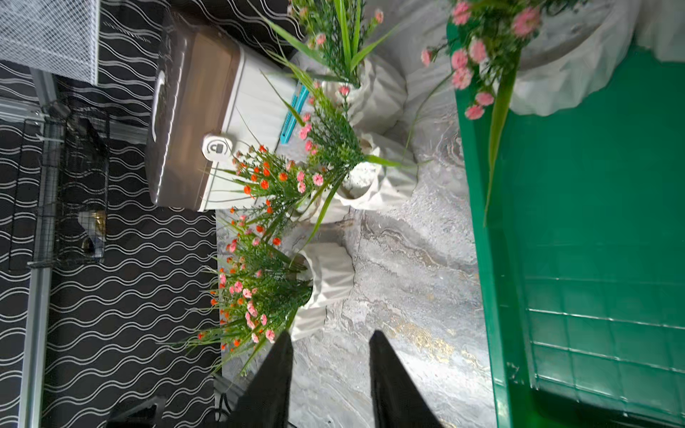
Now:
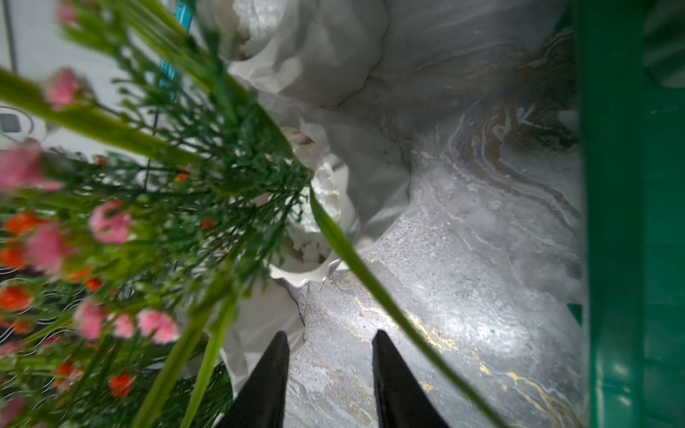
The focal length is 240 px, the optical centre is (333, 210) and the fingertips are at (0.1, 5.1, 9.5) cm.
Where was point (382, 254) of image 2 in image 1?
[404, 214]
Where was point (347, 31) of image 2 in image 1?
[385, 101]
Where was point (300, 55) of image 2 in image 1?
[363, 110]
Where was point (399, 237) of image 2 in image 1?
[412, 202]
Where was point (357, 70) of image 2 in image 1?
[391, 117]
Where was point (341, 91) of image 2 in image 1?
[384, 126]
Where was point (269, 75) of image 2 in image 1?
[350, 118]
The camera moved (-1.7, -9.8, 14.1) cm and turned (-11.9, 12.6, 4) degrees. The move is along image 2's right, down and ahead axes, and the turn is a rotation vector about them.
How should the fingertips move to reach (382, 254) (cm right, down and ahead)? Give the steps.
Same point in image 1: (404, 214)
Lens distortion: small
Corrected for the turn = (404, 214) rotated by (11.9, -12.6, -4) degrees = (348, 161)
Disparity in y = 161 - 254 = -93 px
Pixels from centre = 161 - 210 = -49 px
Depth = (focal length * move down - pixels from centre * move ahead) / disparity = (240 * (-9.8) - (-49) * 14.1) / (-93) = (-2352 - (-690.9)) / (-93) = -1661.1 / (-93) = 17.9 cm
Right of the camera: about 3.7 cm
Down from the camera: about 3.0 cm
From the fingertips = (right, down, depth) - fingertips = (3.7, 3.0, 17.9) - (0.1, 5.1, 9.5) = (3.6, -2.1, 8.4) cm
Between the fingers? no
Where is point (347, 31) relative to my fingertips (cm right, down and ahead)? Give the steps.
Same point in image 1: (385, 101)
Lens distortion: small, but non-square pixels can throw off triangulation
Depth: about 12.4 cm
Right of the camera: about 0.7 cm
Down from the camera: about -8.6 cm
From the fingertips = (right, down, depth) - fingertips = (0.7, -8.6, 12.4) - (0.1, 5.1, 9.5) = (0.6, -13.7, 2.9) cm
Between the fingers? no
